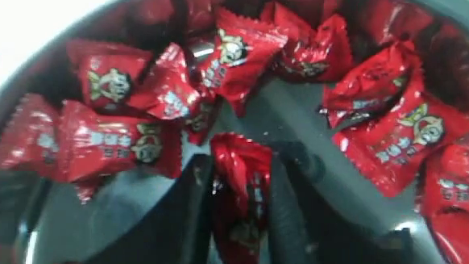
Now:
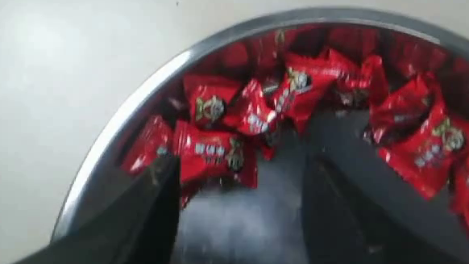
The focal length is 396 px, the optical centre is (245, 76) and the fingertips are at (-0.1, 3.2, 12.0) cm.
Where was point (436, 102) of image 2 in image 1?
[411, 83]
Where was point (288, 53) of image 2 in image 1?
[220, 9]
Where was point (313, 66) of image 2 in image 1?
[252, 30]
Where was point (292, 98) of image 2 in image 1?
[223, 73]
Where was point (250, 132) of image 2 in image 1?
[166, 115]
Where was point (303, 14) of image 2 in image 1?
out of view
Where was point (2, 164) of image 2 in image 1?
out of view
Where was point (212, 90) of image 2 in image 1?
[110, 62]
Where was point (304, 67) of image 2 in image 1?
[240, 30]
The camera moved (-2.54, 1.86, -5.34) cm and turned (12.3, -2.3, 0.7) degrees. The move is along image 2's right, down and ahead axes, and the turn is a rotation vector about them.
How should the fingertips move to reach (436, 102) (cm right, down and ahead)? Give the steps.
Same point in image 1: (411, 83)
Lens distortion: small
Without the rotation = (411, 83) rotated by (-12.3, 2.3, -0.7) degrees = (436, 168)
Shift in y = 168 − 102 = 66 px
Pixels from centre = 168 − 76 = 92 px
Depth = (focal length × move down − pixels from centre × move ahead) / shift = (396 × 1.86 − 92 × (-5.34)) / 66 = (736.56 − (-491.28)) / 66 = 1227.84 / 66 = 18.6 cm
Right of the camera = (x − centre x) × depth / focal length = (436 − 245) × 18.6 / 396 = 9.0 cm
Down from the camera = (y − centre y) × depth / focal length = (102 − 76) × 18.6 / 396 = 1.2 cm
From the fingertips = (right, down, depth) − fingertips = (9.0, 1.2, 18.6) − (-0.1, 3.2, 12.0) = (9.1, -2.0, 6.6) cm
Would the fingertips close on that exact spot? no
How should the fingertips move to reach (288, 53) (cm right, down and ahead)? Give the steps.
Same point in image 1: (220, 9)
Lens distortion: small
Without the rotation = (220, 9) rotated by (-12.3, 2.3, -0.7) degrees = (236, 95)
Shift in x = 236 − 288 = -52 px
Pixels from centre = 236 − 245 = -9 px
Depth = (focal length × move right − pixels from centre × move ahead) / shift = (396 × (-2.54) − (-9) × (-5.34)) / (-52) = (-1005.84 − 48.06) / (-52) = -1053.9 / (-52) = 20.3 cm
Right of the camera = (x − centre x) × depth / focal length = (288 − 245) × 20.3 / 396 = 2.2 cm
Down from the camera = (y − centre y) × depth / focal length = (53 − 76) × 20.3 / 396 = -1.2 cm
From the fingertips = (right, down, depth) − fingertips = (2.2, -1.2, 20.3) − (-0.1, 3.2, 12.0) = (2.3, -4.4, 8.3) cm
Would the fingertips close on that exact spot? no
